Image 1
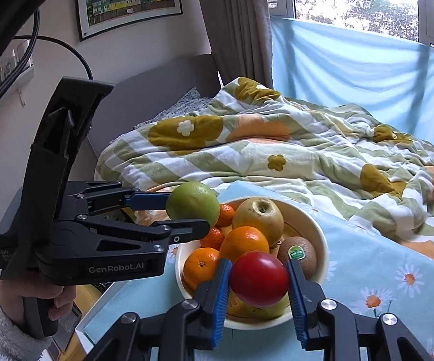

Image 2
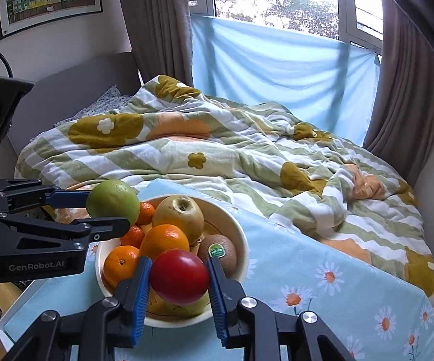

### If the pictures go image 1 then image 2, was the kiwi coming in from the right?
Yes.

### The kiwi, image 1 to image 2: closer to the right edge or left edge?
Left edge.

